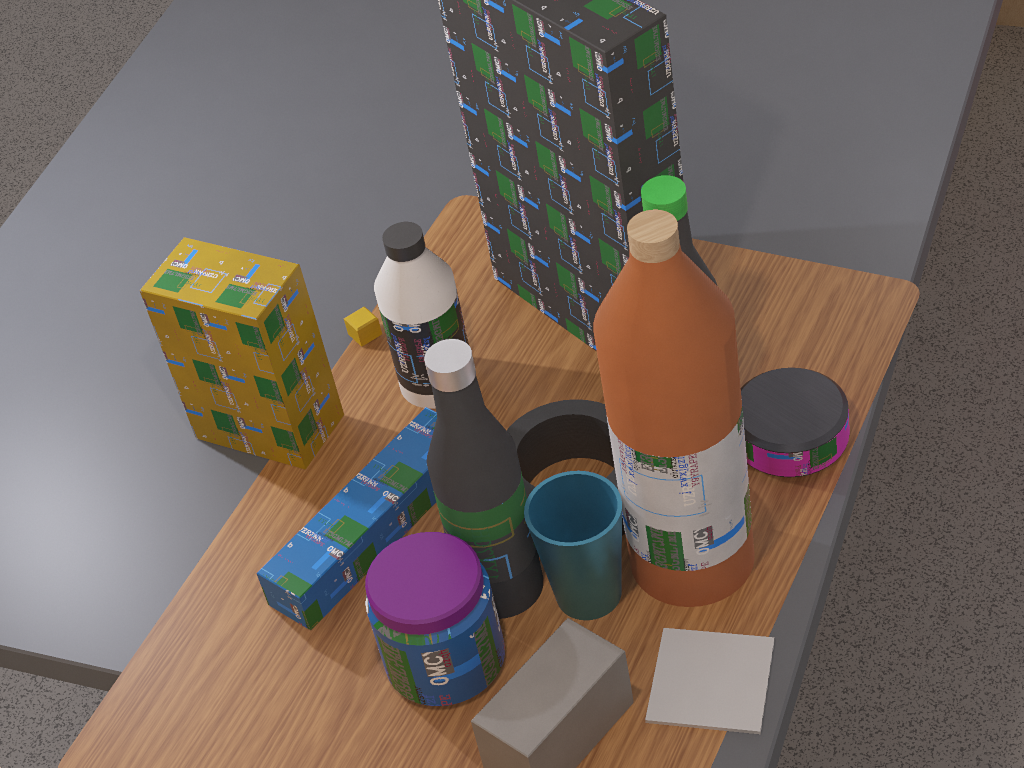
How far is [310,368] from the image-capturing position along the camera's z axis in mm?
1444

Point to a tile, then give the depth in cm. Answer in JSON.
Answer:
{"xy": [711, 680], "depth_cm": 128.1}

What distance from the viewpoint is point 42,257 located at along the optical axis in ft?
5.580

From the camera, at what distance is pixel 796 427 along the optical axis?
138.5 centimetres

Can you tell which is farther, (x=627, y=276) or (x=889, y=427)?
(x=889, y=427)

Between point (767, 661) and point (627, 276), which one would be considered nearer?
point (627, 276)

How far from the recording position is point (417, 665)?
4.146 ft

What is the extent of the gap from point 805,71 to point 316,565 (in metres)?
0.685

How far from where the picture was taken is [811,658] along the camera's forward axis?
2.055 metres

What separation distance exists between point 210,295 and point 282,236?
0.972 feet

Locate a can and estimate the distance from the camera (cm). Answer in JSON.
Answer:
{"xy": [794, 422], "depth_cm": 138.9}

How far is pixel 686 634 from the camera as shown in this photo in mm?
1310

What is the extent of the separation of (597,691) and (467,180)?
600 mm

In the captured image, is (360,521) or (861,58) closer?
(360,521)

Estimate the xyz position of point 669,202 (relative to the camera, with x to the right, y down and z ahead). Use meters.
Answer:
(0.104, -0.120, 1.277)

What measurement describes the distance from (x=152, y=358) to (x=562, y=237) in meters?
0.371

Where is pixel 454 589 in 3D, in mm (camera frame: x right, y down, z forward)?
(-37, 133, 1249)

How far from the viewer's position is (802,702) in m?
2.018

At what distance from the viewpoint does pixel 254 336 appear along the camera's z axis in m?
1.376
